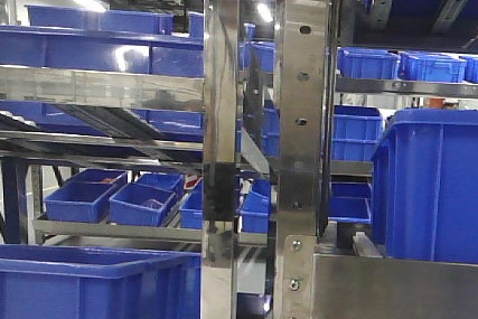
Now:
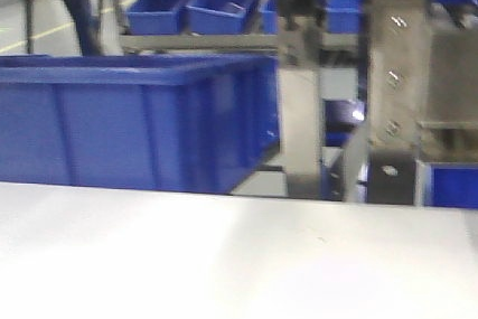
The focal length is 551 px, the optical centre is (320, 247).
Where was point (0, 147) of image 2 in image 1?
out of view
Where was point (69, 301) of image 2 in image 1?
out of view
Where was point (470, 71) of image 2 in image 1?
[346, 285]
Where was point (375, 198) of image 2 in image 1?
out of view
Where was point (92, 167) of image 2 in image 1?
out of view
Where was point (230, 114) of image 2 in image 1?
[152, 304]
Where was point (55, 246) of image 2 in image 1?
out of view
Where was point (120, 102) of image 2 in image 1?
[60, 291]
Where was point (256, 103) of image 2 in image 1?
[176, 294]
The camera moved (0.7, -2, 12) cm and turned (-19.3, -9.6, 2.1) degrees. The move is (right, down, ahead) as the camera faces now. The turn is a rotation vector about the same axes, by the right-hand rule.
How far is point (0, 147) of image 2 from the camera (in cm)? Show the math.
In image 1: out of view, so can't triangulate
Depth by eye ≈ 61.3 cm
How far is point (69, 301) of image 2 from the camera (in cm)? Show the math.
In image 1: out of view, so can't triangulate
Depth by eye ≈ 41.9 cm
